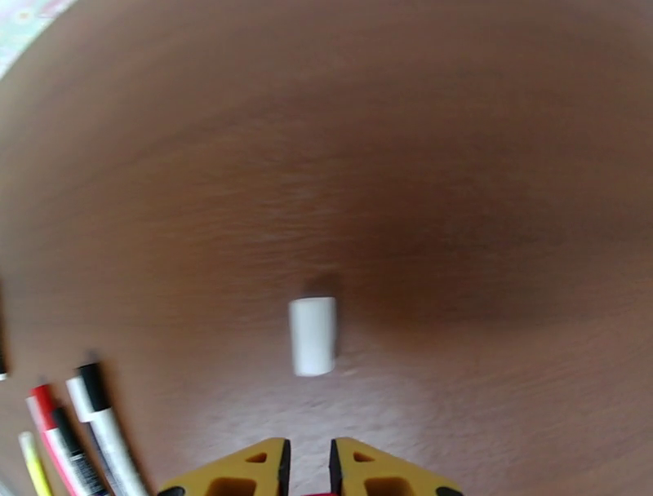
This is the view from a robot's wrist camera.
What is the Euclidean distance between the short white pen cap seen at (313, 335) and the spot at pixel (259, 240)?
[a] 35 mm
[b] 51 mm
b
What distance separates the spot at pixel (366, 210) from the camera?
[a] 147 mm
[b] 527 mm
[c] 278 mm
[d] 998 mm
a
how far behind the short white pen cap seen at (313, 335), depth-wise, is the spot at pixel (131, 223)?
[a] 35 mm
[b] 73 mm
a
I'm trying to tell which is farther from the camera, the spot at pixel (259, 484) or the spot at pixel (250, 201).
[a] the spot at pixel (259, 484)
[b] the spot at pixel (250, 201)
b
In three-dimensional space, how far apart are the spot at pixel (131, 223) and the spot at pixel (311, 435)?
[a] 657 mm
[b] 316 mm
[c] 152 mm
c
